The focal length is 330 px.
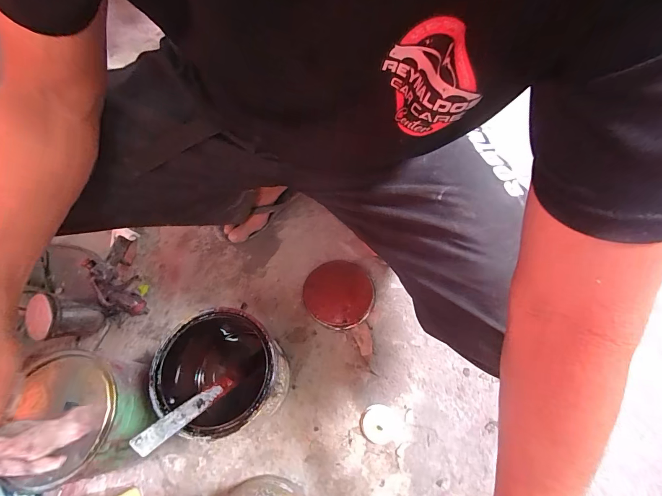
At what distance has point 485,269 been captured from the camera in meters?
0.337

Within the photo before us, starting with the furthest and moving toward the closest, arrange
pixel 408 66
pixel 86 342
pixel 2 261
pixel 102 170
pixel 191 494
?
pixel 86 342, pixel 191 494, pixel 102 170, pixel 2 261, pixel 408 66

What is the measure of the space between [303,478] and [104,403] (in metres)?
0.329

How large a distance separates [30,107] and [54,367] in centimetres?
33.8

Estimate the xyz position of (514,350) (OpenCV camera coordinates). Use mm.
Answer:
(135, 75, 246)

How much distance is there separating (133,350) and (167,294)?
0.119 m

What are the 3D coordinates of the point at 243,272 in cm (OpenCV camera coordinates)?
(-18.5, 5.3, 70.5)

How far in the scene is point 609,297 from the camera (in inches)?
7.40

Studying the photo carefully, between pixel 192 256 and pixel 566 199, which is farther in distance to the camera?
pixel 192 256

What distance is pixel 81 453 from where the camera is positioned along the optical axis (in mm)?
393

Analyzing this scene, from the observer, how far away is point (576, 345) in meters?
0.205

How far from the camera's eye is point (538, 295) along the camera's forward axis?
0.220 m

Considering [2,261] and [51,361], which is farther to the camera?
[51,361]

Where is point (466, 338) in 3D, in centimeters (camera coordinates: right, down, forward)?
(14.5, 9.7, 35.9)

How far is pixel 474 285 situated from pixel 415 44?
0.231 metres

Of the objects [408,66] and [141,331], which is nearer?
[408,66]

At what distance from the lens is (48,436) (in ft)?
1.248

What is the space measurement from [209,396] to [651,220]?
1.617ft

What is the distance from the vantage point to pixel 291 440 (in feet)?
1.890

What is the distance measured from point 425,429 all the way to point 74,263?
2.540 feet

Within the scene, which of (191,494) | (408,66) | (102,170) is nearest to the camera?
(408,66)

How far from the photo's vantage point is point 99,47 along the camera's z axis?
1.046 feet

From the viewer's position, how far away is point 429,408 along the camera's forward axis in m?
0.595
